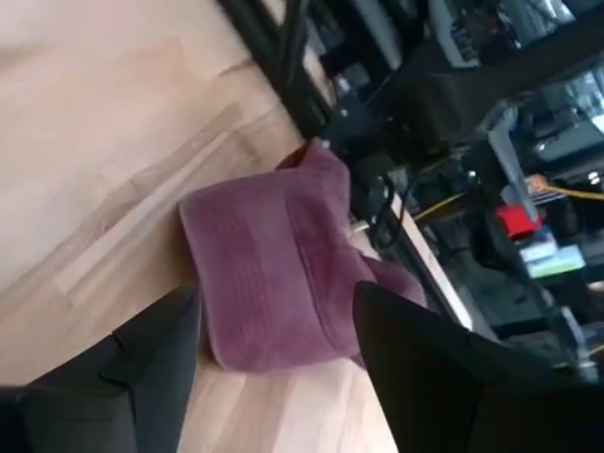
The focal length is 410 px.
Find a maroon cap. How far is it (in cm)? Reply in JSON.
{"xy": [279, 264], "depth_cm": 26.0}
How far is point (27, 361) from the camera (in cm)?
18.1
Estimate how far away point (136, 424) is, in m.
0.061
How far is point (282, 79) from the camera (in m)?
0.463
